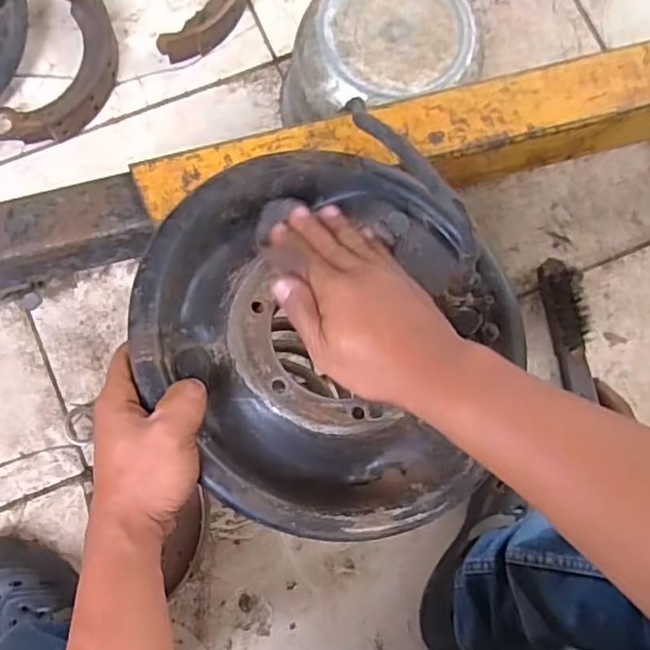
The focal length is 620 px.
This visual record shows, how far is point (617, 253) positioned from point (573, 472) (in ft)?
1.916

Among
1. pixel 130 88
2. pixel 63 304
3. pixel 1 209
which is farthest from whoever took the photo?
pixel 130 88

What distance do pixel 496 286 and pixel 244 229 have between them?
0.609 feet

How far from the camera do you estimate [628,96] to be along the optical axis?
67.2cm

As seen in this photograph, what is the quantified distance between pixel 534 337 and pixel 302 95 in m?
0.392

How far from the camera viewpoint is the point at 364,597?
655 mm

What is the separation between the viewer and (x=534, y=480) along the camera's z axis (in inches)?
12.38

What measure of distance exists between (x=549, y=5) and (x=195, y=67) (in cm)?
46.2

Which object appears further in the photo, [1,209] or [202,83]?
[202,83]

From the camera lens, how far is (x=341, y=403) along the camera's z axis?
412 millimetres

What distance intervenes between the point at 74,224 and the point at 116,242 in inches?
1.61

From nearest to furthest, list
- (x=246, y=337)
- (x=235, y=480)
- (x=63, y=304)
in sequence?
1. (x=235, y=480)
2. (x=246, y=337)
3. (x=63, y=304)

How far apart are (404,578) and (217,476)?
1.283 ft

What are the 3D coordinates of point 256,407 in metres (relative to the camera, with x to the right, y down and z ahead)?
(-0.046, 0.055, 0.397)

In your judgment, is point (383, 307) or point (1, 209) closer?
point (383, 307)

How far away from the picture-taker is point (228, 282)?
431mm

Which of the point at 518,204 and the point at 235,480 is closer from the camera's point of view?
the point at 235,480

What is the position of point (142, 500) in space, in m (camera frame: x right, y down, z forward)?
(-0.103, 0.099, 0.329)

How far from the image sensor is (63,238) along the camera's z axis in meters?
0.577

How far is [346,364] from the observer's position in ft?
1.213

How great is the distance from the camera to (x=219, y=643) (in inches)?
24.39

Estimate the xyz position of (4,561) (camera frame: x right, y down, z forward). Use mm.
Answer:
(-329, 242, 575)

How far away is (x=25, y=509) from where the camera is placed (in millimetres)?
649
